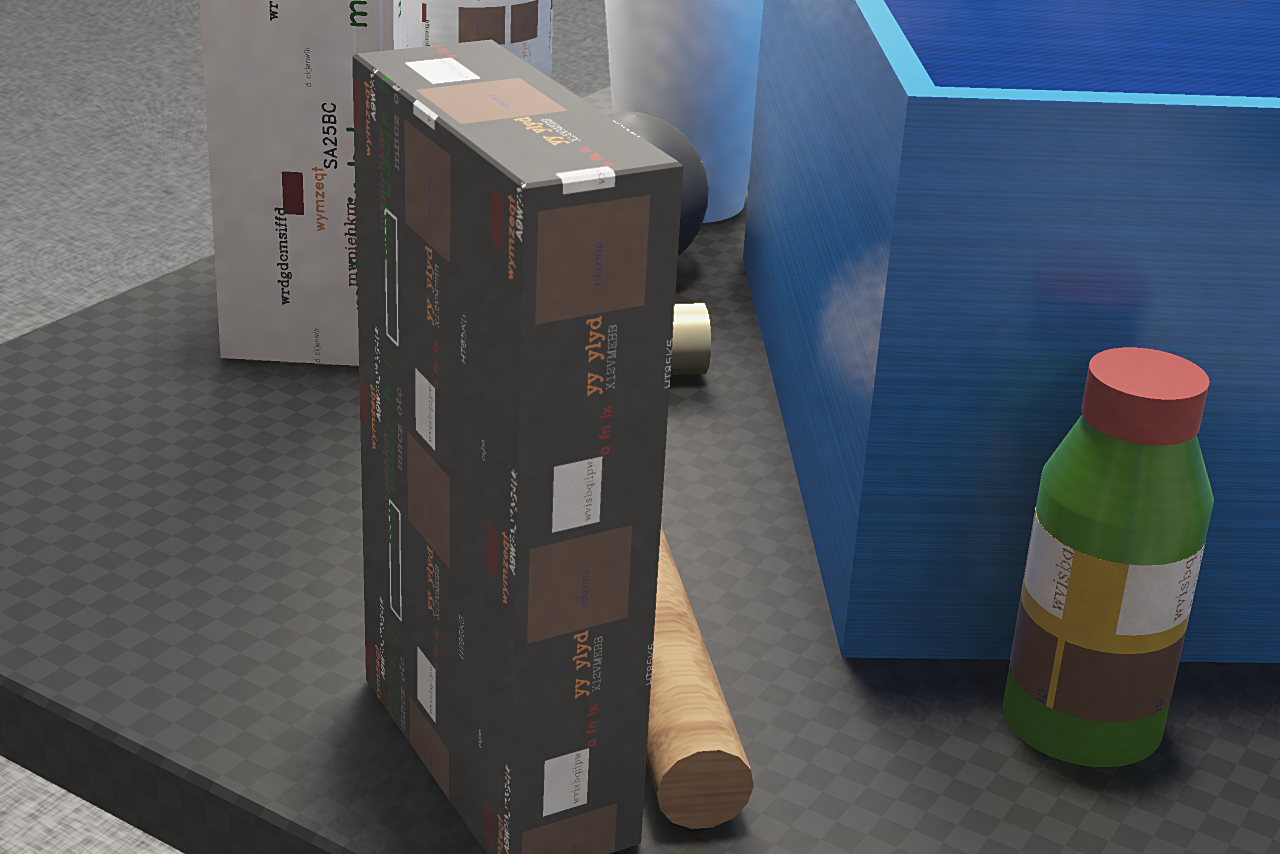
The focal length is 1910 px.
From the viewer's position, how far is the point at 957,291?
503mm

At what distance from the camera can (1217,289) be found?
507 mm

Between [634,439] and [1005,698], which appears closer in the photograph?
[634,439]

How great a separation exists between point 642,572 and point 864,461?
0.362ft

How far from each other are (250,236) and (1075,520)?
0.33 metres

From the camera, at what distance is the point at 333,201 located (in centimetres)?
67.9

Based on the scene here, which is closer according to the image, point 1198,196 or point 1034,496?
point 1198,196

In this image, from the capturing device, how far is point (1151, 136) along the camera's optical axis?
19.12 inches

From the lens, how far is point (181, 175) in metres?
3.25

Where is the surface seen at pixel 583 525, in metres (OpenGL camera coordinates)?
(-0.013, -0.022, -0.424)

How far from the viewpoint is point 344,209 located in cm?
68.0

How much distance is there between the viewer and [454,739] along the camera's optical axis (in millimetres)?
477

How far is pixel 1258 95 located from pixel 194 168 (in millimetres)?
2709

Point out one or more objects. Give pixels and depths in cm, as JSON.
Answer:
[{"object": "box", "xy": [512, 435], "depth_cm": 40.7}]

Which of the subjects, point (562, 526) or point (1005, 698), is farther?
point (1005, 698)

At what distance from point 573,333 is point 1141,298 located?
18.3 cm

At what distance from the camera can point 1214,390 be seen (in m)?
0.52

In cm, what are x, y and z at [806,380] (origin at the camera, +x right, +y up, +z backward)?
(5.5, 1.5, -63.5)
